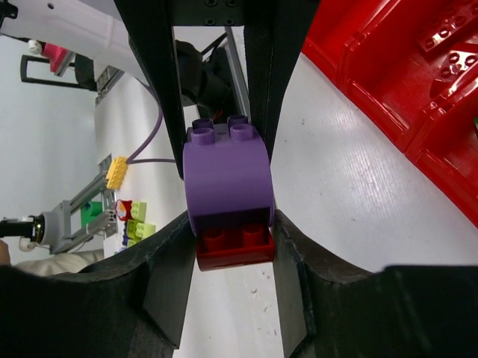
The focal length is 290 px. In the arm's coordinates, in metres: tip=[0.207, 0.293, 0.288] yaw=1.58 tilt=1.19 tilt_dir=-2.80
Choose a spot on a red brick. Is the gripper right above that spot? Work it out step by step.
Red brick: pixel (234, 252)
Spot straight below the gripper: (385, 225)
Gap right in the image ≈ 0.018 m, after correcting for the viewing angle (in raw pixels, the point is left of the landing spot)
Gap up in the image ≈ -0.017 m
Image right, in the arm's axes = (cos(yaw), sin(yaw)) = (cos(1.58), sin(1.58)) = (-0.009, 1.000)
Image up, in the arm's axes = (-sin(yaw), cos(yaw)) = (-1.000, -0.009)
Move = gap right × image right + gap up × image up = 0.018 × (-0.009, 1.000) + (-0.017) × (-1.000, -0.009) = (0.017, 0.018) m
Target = tip + move = (0.207, 0.293) + (0.017, 0.018) = (0.224, 0.311) m
Distance to move = √(0.017² + 0.018²) = 0.025 m
Lined up (within 0.02 m)? 0.025 ≥ 0.02, so no
